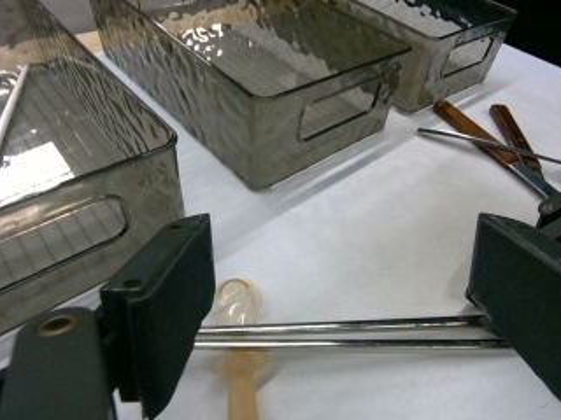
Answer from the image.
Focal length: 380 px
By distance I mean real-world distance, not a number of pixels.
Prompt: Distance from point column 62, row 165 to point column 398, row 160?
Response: 10.0 inches.

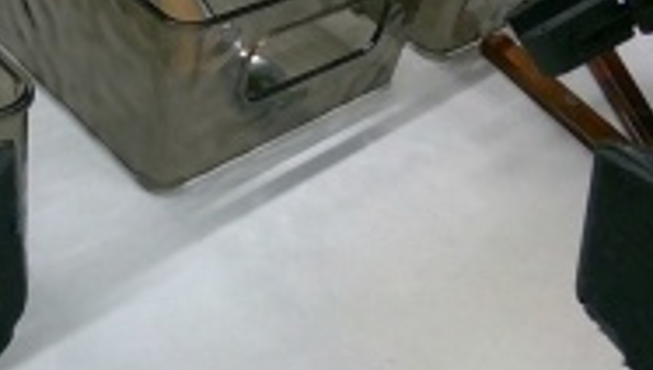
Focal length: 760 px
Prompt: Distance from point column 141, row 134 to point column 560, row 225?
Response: 7.0 inches.

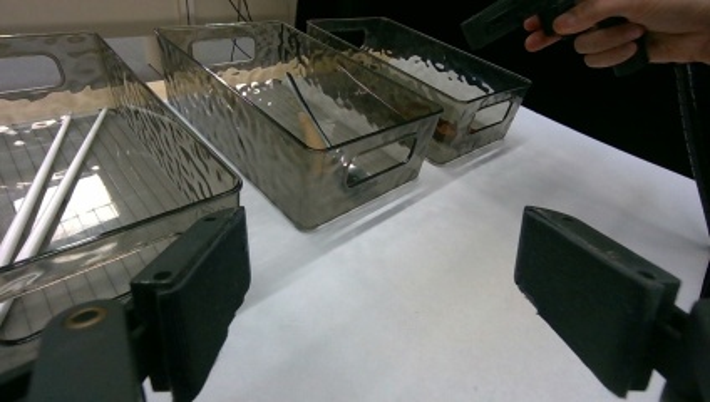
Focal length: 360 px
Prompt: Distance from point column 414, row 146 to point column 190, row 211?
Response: 8.0 inches.

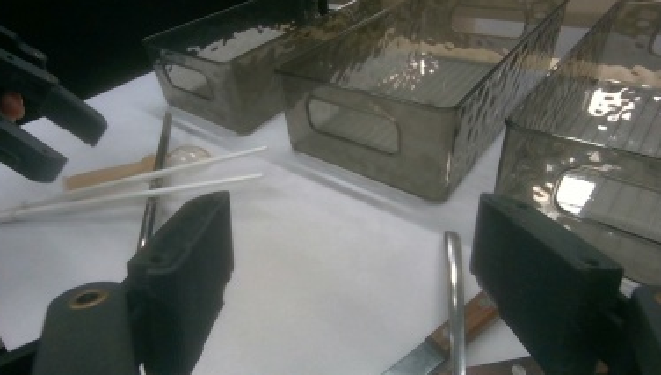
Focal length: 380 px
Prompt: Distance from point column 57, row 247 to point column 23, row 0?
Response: 17.9 inches.

